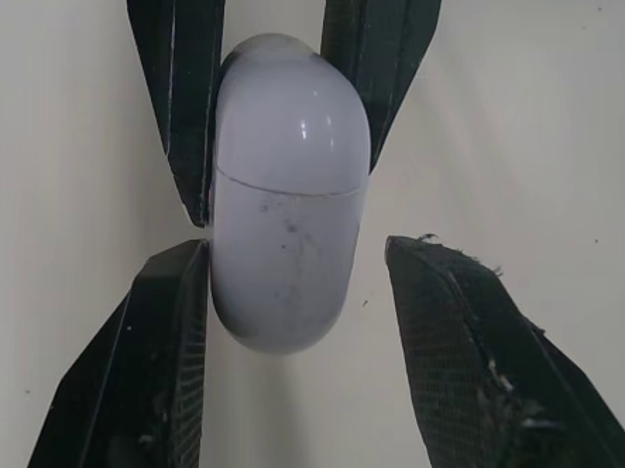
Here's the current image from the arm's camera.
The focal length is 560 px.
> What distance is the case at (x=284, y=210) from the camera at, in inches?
3.0 inches
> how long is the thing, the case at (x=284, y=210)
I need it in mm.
49 millimeters
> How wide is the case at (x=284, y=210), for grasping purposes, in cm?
2.2 centimeters
